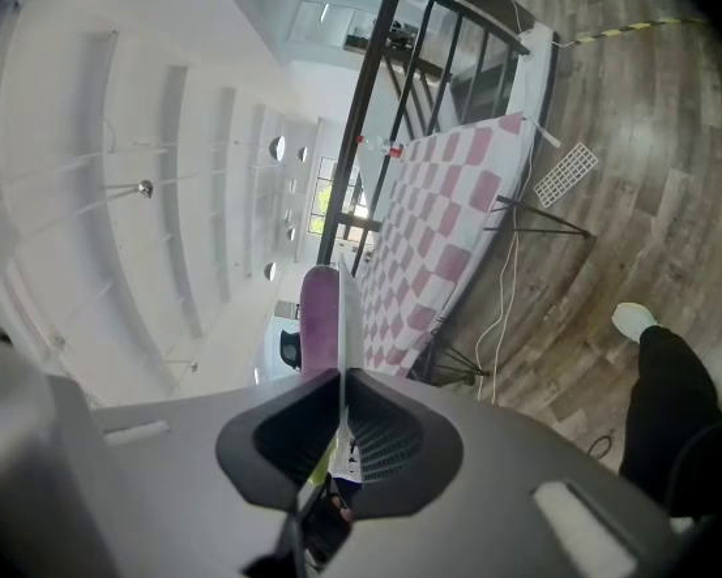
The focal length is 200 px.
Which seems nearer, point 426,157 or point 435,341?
point 426,157

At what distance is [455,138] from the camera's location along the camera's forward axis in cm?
43.5

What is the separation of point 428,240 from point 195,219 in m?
4.48

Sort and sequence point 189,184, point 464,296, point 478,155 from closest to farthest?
point 478,155 < point 464,296 < point 189,184

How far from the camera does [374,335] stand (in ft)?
2.81

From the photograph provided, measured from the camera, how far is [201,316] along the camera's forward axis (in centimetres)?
388.3

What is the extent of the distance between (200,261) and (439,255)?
4.84 metres

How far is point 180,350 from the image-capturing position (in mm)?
3117

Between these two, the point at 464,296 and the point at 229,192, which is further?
the point at 229,192

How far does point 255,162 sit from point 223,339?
180.05 inches

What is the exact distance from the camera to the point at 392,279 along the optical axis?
0.76m

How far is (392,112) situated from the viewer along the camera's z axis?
5.958 ft

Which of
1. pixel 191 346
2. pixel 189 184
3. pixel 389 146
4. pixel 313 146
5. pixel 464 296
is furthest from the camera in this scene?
pixel 313 146

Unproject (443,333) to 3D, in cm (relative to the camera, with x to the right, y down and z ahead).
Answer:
(65.5, 35.5, 151.0)

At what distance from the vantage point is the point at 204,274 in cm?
376.4

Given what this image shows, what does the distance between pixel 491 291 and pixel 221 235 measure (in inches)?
206.31

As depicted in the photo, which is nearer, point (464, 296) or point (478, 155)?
point (478, 155)

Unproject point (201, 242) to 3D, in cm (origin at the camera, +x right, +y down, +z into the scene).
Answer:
(-341.3, -98.5, 343.6)

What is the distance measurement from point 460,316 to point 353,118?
1400 millimetres

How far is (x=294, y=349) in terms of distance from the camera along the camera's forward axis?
4.524 feet

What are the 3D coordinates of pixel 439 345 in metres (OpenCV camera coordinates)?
(0.615, 0.442, 1.484)

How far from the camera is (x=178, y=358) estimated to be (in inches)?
118.61

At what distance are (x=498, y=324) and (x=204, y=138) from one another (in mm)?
4909
